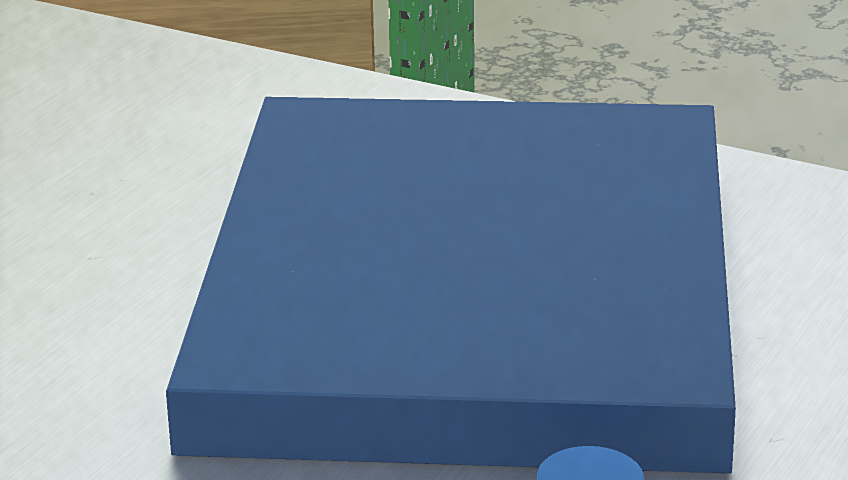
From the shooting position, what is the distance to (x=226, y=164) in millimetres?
1022

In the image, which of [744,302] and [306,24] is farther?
[306,24]

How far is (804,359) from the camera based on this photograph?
86.7 cm

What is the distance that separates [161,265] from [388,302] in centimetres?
13.0

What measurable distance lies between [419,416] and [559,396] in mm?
50

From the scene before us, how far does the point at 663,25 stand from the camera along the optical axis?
10.747ft

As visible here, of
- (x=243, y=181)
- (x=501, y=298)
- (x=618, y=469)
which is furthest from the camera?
(x=243, y=181)

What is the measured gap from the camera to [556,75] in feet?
10.266

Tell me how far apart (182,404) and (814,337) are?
9.87 inches

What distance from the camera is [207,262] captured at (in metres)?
0.942

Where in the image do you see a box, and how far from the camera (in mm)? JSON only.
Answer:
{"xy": [465, 288], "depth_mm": 862}

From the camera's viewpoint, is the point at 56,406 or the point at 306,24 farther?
the point at 306,24

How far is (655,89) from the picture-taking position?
3.084 meters

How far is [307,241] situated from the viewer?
2.942 ft

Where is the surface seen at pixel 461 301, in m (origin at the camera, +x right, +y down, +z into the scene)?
(0.014, 0.023, 0.853)

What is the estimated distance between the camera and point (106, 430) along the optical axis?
2.729 ft

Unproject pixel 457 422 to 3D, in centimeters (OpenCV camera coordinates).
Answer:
(1.2, 6.4, 79.9)

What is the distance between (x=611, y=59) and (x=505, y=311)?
2356 millimetres
